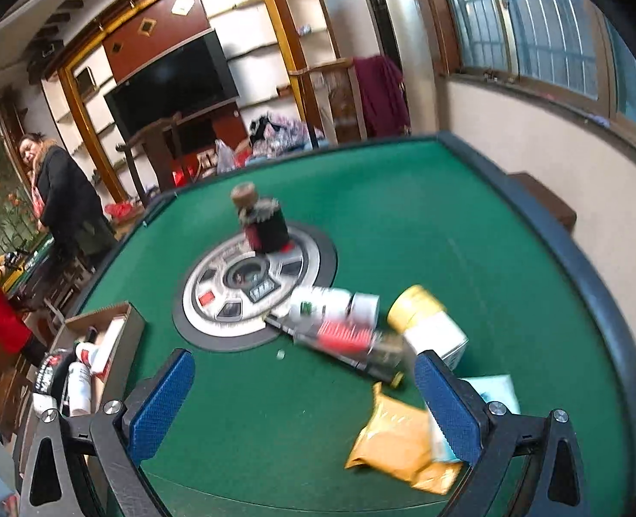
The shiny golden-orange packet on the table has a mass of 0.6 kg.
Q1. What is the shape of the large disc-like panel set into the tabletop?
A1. The panel is circular.

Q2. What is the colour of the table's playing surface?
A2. Green

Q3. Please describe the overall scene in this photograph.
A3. A two-fingered gripper is positioned over a felt-covered table holding an assortment of small items, including bottles and a shiny wrapped packet. An open box of further items stands at the left. In the background there are a person, a wall-mounted television, shelves and windows.

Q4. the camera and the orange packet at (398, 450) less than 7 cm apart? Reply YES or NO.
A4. NO

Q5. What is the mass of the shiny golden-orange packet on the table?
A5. The mass of the packet is 0.6 kg.

